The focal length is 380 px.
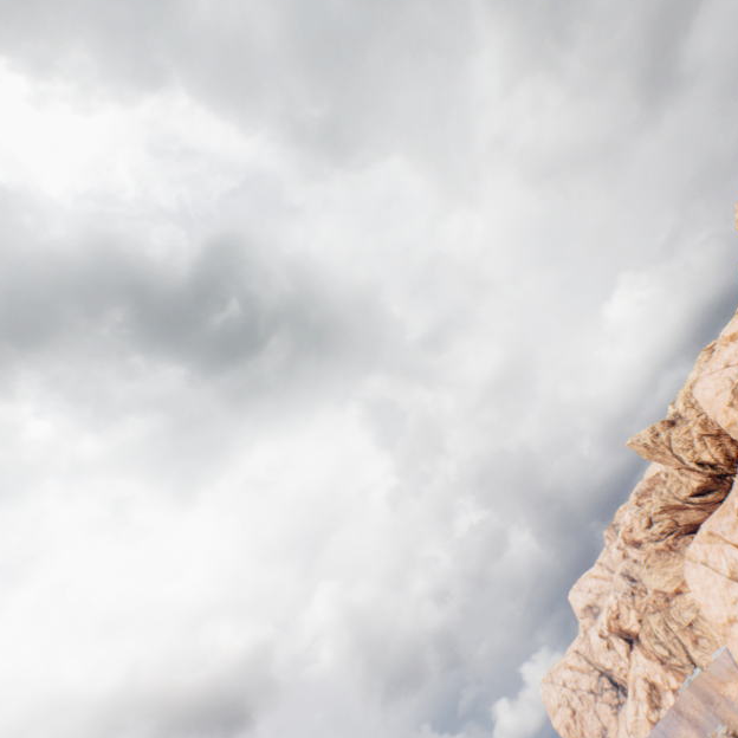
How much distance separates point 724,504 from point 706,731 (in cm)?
7720

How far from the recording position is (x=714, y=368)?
44065mm

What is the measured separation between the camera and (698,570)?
4035 centimetres

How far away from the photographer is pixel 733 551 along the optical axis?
3612 cm

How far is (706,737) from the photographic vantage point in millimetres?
72206

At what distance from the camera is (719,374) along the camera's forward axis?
42.7 meters

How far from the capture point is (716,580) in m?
38.2

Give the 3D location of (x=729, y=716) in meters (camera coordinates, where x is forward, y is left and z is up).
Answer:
(69.79, -70.08, -66.07)

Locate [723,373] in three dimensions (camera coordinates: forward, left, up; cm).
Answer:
(4230, -4163, -50)

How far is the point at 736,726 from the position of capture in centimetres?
6436

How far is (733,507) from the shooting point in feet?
113

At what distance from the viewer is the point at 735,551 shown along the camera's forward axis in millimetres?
36000

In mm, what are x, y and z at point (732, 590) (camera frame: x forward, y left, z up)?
(36660, -37127, -22157)
